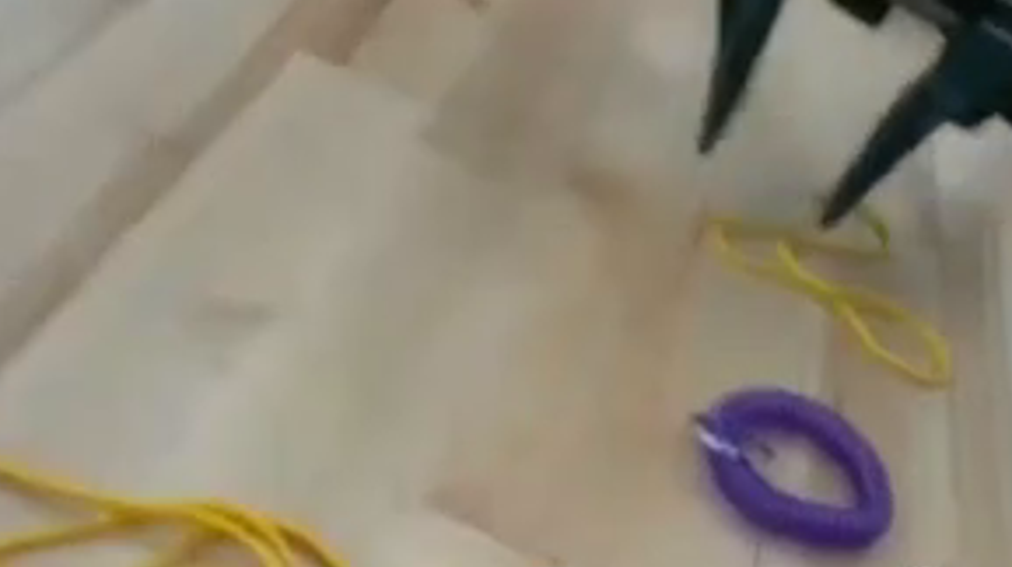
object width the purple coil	0.052 meters
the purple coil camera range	0.304 meters
